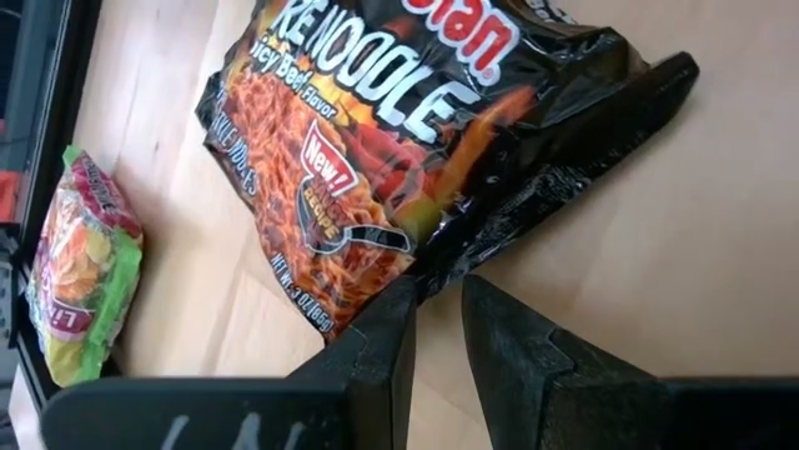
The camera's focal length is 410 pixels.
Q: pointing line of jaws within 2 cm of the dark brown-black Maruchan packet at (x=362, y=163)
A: no
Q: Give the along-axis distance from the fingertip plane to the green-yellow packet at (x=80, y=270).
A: The fingertips would draw even with the green-yellow packet at (x=80, y=270) after a forward move of 11.0 cm.
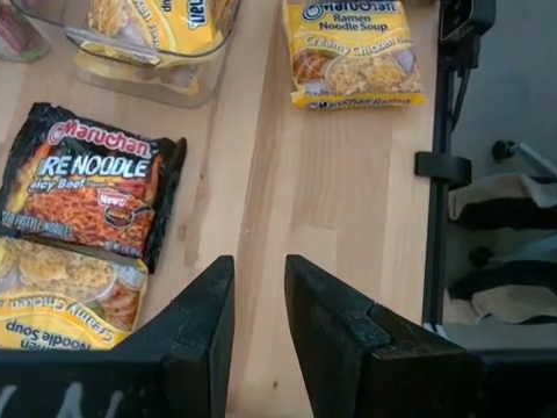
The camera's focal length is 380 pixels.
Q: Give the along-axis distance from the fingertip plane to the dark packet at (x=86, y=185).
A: The fingertips would draw even with the dark packet at (x=86, y=185) after a forward move of 20.9 cm.
